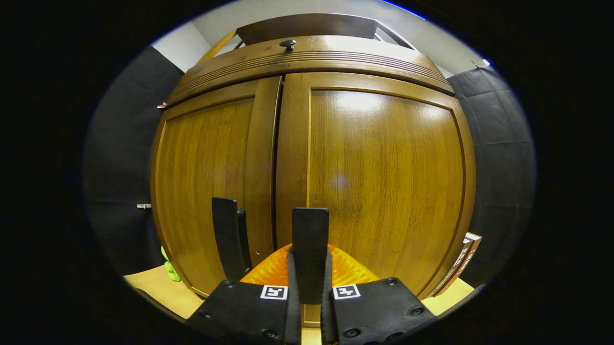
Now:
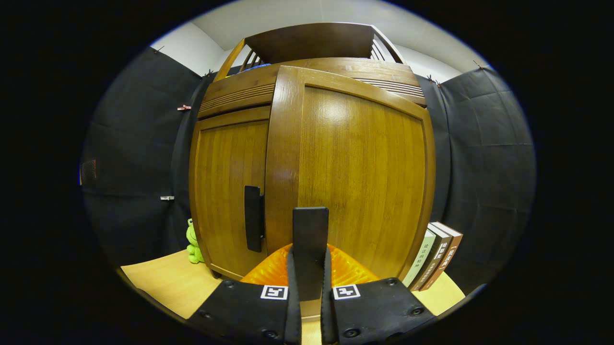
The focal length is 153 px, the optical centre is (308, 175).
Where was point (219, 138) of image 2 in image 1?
[186, 127]
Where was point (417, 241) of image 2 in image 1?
[452, 252]
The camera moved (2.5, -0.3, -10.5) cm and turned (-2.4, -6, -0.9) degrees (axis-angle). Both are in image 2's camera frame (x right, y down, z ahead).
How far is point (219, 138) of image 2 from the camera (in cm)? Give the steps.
Match in image 1: (186, 127)
Lens distortion: too large to triangulate
Estimated depth ≈ 30.3 cm
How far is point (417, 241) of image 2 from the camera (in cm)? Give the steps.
Match in image 1: (452, 252)
Lens distortion: too large to triangulate
Estimated depth ≈ 20.7 cm
